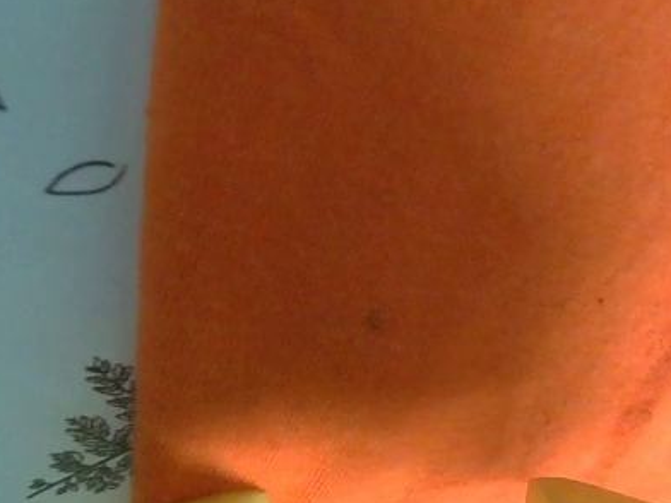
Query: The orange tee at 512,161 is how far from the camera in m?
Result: About 0.071 meters.
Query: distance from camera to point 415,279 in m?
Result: Close to 0.076 meters.
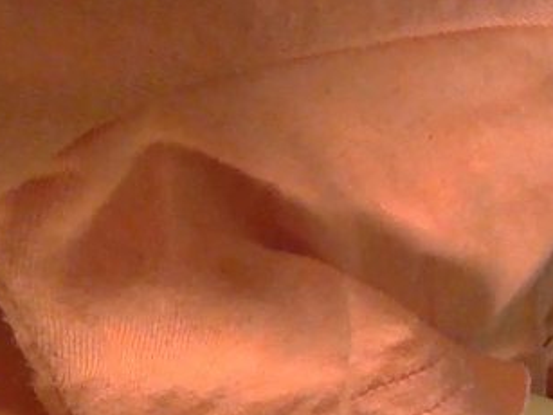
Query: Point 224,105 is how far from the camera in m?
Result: About 0.092 meters.
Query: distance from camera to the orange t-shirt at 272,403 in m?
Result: Close to 0.110 meters.
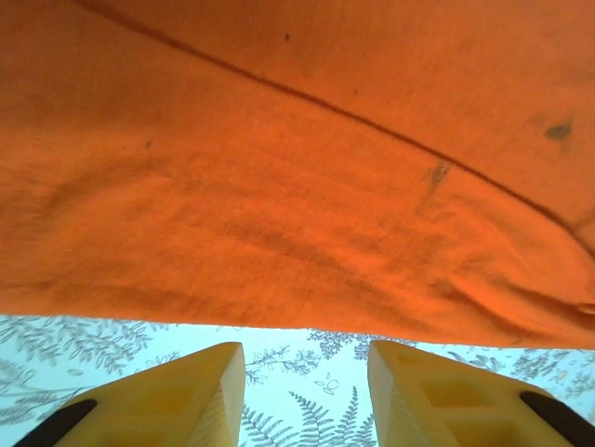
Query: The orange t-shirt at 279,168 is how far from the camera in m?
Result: About 0.164 meters.
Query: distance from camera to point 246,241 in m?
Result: Close to 0.170 meters.
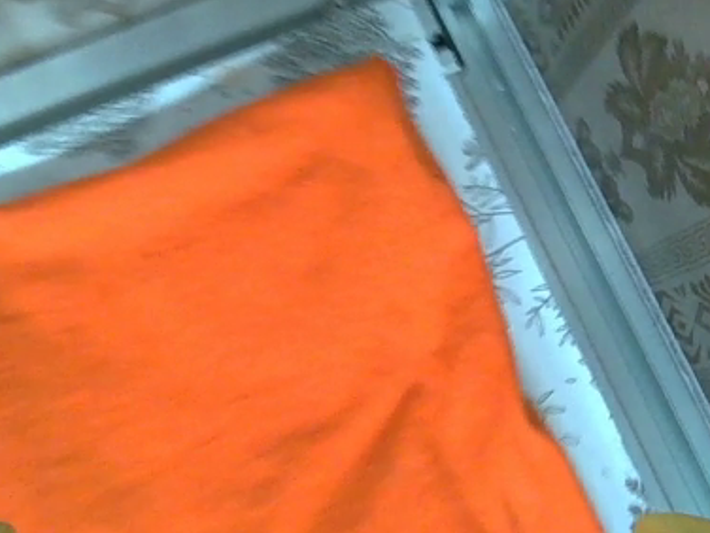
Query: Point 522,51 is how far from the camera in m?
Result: About 0.328 meters.
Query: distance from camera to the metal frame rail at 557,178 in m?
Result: Close to 0.318 meters.
